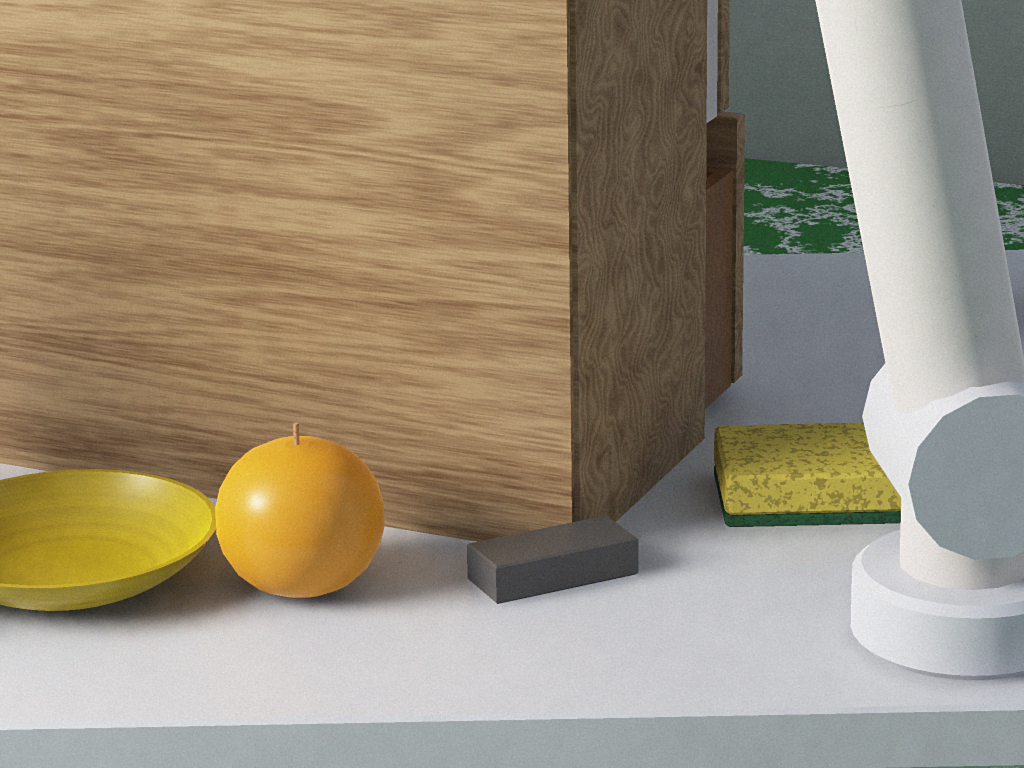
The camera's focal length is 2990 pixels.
What's the length of the vector from the block located at (x=552, y=559) to the bowl located at (x=95, y=536)? A rough figure will do.
Answer: 0.2 m
At what distance from the camera does the bowl located at (x=95, y=536) appear? A rough figure will do.
Answer: 1.4 m
depth from camera for pixel (x=896, y=705)
A rough figure will do.
Answer: 1.3 m
Camera distance of the block located at (x=552, y=559)? A rough figure will do.
Answer: 1.4 m
